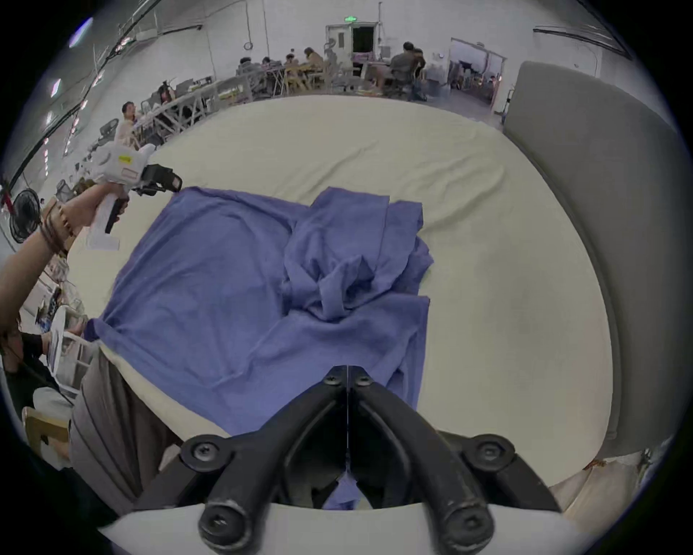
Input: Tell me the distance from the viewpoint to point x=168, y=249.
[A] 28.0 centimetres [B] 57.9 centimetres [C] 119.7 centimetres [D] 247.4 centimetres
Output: [A] 28.0 centimetres
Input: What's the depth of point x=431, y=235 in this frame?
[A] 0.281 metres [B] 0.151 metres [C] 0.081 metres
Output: [A] 0.281 metres
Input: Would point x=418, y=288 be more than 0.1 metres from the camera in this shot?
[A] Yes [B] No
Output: [A] Yes
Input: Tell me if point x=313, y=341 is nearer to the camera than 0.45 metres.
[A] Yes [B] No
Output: [A] Yes
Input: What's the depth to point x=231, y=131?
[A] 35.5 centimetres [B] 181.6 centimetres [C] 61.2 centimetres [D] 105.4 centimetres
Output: [C] 61.2 centimetres
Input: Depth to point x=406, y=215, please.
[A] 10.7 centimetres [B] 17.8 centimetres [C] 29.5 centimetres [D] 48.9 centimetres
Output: [C] 29.5 centimetres
